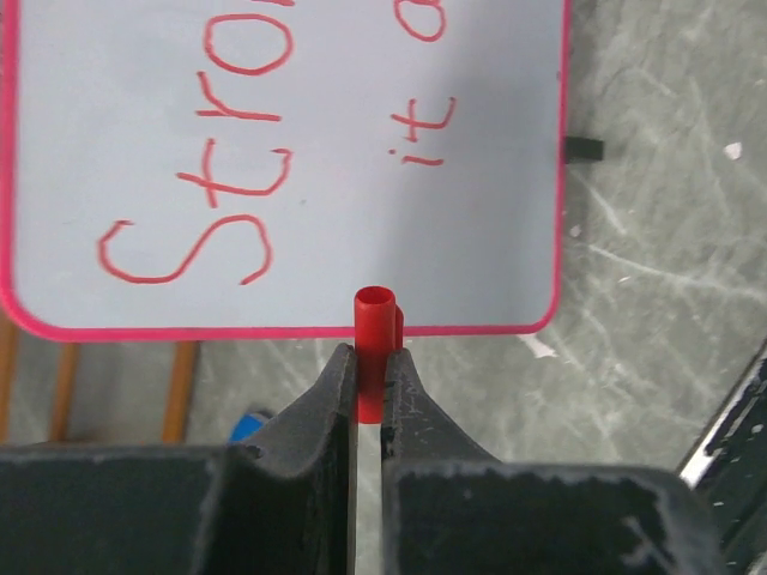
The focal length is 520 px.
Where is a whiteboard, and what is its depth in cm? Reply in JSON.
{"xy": [273, 155], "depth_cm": 25.3}
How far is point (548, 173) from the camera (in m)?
0.335
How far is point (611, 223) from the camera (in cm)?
35.2
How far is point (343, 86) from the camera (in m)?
0.268
